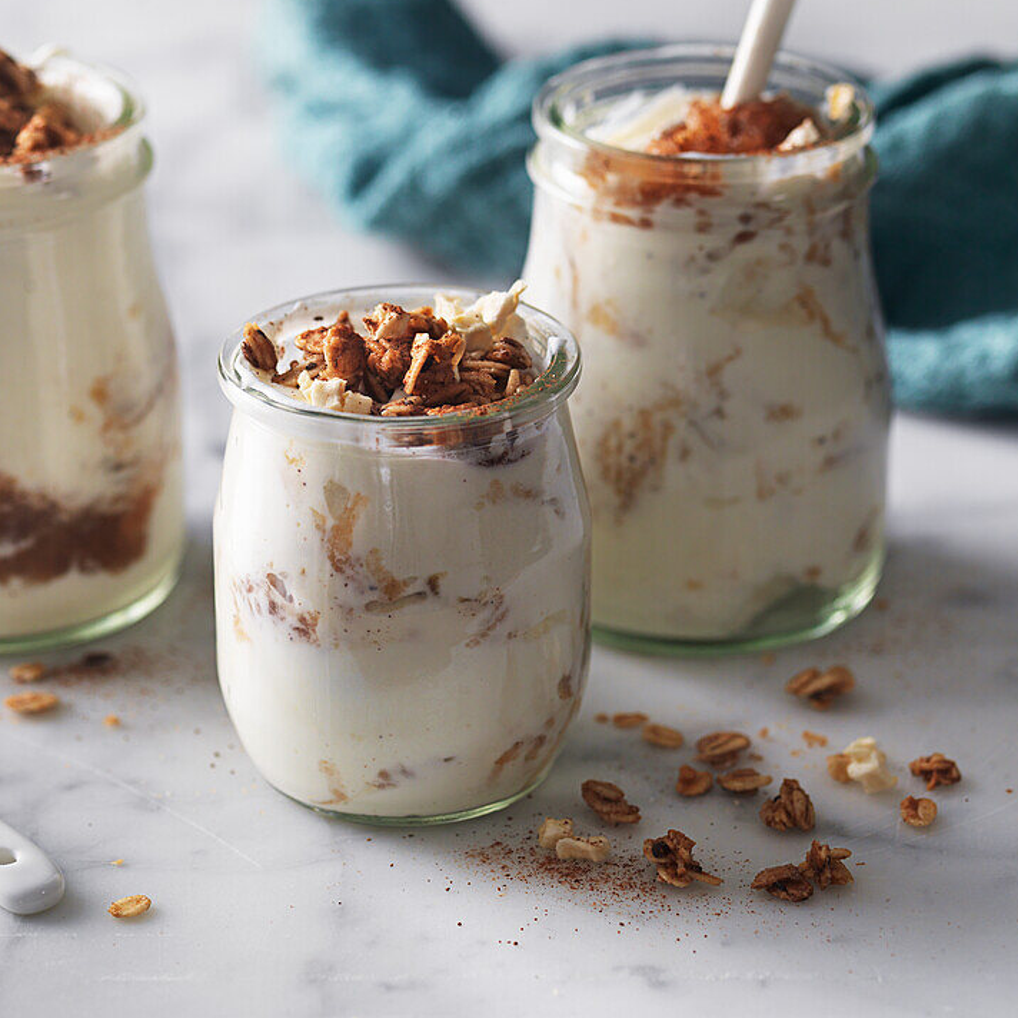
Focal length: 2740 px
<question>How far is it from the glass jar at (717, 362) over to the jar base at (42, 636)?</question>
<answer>They're about 14.0 centimeters apart.</answer>
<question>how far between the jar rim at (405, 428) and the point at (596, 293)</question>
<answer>Approximately 7.3 centimeters.</answer>
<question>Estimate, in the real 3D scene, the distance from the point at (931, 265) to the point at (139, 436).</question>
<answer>21.2 centimeters or so.</answer>
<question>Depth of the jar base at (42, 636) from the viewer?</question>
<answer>Somewhere near 53.1 centimeters.</answer>
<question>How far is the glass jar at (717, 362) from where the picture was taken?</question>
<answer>It's 49.6 centimeters away.</answer>
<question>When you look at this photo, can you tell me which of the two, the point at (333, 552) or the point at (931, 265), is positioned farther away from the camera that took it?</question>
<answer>I think the point at (931, 265).</answer>
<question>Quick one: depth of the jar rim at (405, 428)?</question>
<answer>Maybe 44.3 centimeters.</answer>
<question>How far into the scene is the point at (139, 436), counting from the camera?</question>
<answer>The point at (139, 436) sits about 52.0 centimeters away.</answer>
